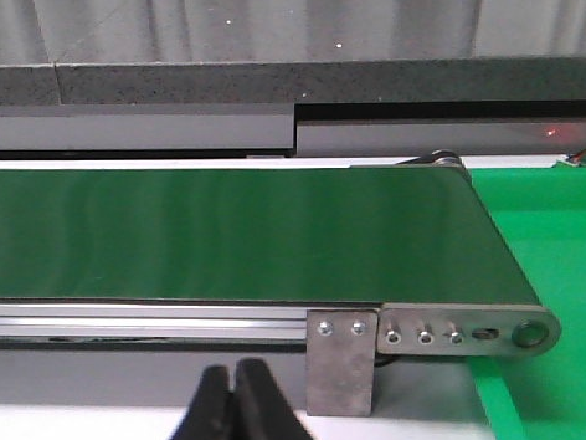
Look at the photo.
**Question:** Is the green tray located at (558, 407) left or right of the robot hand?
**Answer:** Right.

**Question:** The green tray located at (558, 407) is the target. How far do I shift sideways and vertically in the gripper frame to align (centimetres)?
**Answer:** 16.4 cm to the right; 11.9 cm down.

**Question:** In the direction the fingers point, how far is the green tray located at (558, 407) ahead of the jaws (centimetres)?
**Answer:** Approx. 17.1 cm.

